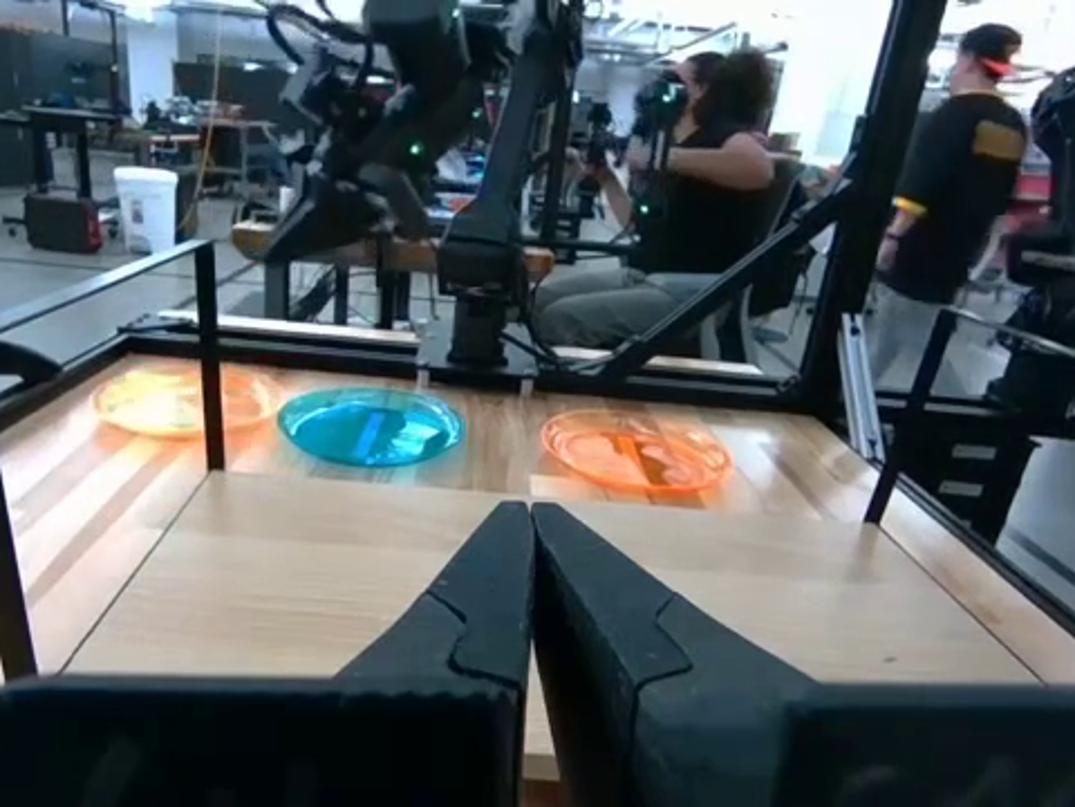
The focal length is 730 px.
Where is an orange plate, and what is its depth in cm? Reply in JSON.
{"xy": [637, 451], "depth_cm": 65.2}
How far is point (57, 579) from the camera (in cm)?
40.2
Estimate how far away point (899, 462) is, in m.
0.446
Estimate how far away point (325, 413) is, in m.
0.646
